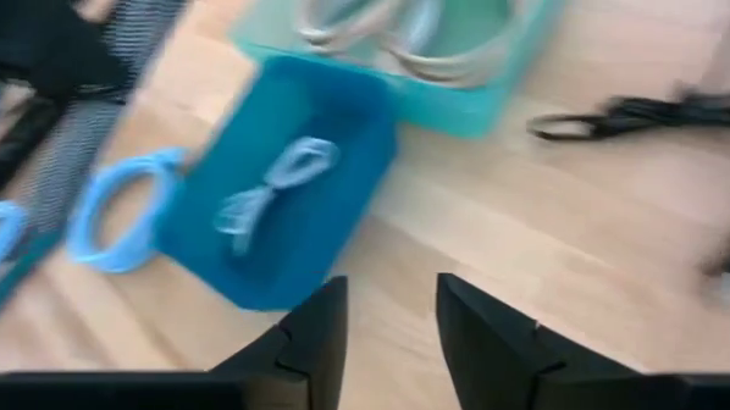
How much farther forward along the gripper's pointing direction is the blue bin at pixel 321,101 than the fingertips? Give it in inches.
11.2
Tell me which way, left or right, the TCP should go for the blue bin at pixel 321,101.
left
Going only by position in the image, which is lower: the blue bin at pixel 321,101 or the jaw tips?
the jaw tips
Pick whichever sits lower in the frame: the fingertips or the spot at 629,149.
the fingertips
